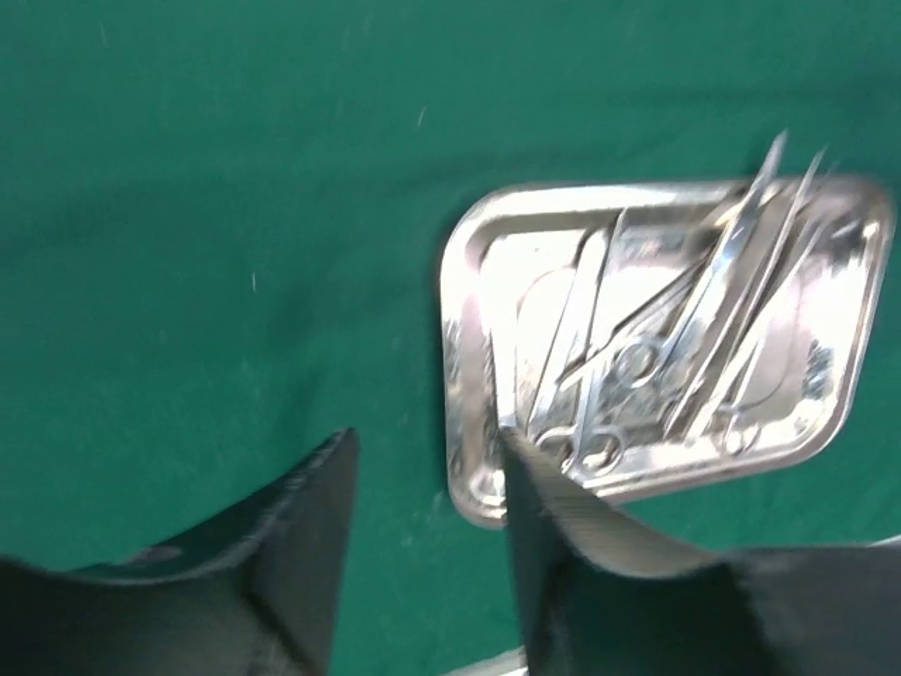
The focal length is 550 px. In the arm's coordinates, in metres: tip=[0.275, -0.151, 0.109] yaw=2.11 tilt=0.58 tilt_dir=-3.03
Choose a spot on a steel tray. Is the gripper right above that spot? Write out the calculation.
Steel tray: at (511, 249)
Where the gripper would land: (380, 331)
Error right in the picture ≈ 0.060 m
Error up in the picture ≈ 0.032 m
Picture right, in the arm's axes = (cos(yaw), sin(yaw)) = (cos(2.11), sin(2.11)) = (-0.513, 0.858)
Picture up, in the arm's axes = (-sin(yaw), cos(yaw)) = (-0.858, -0.513)
Move = error right · picture right + error up · picture up = 0.060 · (-0.513, 0.858) + 0.032 · (-0.858, -0.513) = (-0.058, 0.035) m
Target = tip + move = (0.275, -0.151) + (-0.058, 0.035) = (0.217, -0.116) m
Length of the move = √((-0.058)² + 0.035²) = 0.068 m
Lined up (within 0.02 m)? 0.068 ≥ 0.02, so no
